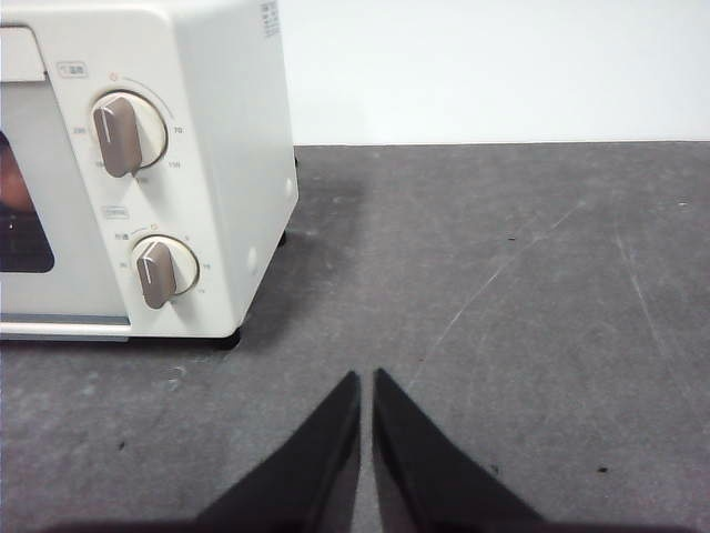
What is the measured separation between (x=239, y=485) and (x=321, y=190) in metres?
0.501

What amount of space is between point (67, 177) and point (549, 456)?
282mm

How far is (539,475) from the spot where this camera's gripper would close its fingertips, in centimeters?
16.4

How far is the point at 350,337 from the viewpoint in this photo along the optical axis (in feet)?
1.110

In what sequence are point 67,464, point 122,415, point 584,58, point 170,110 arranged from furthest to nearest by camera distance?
point 584,58, point 122,415, point 67,464, point 170,110

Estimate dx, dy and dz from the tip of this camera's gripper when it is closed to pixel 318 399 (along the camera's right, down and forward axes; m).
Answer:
(-0.027, 0.048, 0.168)

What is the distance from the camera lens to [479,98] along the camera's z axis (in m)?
0.655

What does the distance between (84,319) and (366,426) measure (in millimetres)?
182

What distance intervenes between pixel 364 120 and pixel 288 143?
289 millimetres

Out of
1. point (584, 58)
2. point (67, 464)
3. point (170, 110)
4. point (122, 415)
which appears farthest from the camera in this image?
point (584, 58)

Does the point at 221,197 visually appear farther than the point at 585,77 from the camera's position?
No

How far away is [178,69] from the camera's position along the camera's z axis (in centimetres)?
22.1

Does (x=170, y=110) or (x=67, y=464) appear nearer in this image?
(x=170, y=110)

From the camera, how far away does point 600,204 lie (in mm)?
510

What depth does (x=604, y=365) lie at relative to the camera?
0.309 m

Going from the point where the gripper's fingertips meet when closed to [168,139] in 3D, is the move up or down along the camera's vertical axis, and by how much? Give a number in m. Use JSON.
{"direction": "up", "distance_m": 0.089}

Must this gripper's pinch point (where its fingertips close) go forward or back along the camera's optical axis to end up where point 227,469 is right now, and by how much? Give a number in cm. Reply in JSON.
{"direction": "forward", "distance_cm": 12.9}

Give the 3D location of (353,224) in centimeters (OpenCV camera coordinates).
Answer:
(-1.0, -3.9, 48.6)

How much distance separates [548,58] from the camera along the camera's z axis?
0.626 meters

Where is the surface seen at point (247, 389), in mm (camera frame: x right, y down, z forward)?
(-69, 74, 299)

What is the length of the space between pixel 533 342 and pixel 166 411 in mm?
229

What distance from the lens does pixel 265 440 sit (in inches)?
10.49

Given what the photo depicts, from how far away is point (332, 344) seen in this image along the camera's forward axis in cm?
33.2

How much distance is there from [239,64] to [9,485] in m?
0.252

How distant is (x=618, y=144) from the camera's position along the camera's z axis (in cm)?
67.7

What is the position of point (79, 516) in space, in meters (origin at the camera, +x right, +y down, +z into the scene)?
(-0.131, 0.116, 0.231)

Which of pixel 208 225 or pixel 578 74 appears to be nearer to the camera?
pixel 208 225
